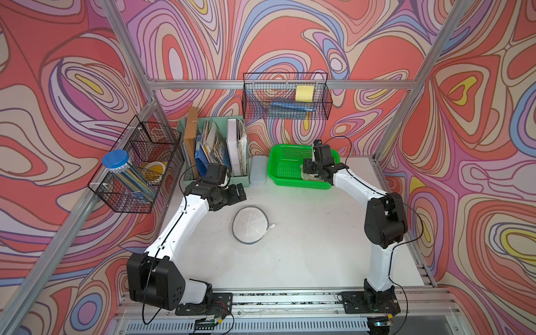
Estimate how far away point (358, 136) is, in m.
1.166
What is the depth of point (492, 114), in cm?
61.3
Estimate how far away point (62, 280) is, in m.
0.550
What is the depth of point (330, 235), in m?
0.916
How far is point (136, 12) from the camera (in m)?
0.725
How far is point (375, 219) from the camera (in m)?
0.527
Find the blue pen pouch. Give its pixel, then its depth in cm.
(286, 104), 89.2 cm
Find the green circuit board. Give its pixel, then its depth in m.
(202, 323), 0.735 m
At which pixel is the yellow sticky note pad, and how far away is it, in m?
(304, 93), 0.905 m
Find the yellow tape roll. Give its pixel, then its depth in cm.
(153, 171), 71.3 cm
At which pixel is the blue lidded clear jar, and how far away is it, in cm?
(117, 162), 57.8 cm
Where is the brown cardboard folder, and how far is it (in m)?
(191, 132), 0.858 m
